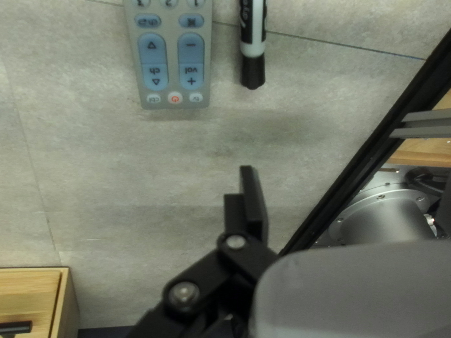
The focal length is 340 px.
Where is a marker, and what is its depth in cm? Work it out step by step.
Position in the image: (253, 41)
Edge pixels: (240, 44), (265, 44)
Apparent span = 265 - 240 = 25 px
True span ≈ 1.6 cm
Distance from the camera = focal length * true span / apparent span = 340 * 1.6 / 25 = 21.8 cm
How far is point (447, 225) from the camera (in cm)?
15.1
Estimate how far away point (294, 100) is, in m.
0.270
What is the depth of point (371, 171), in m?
0.333
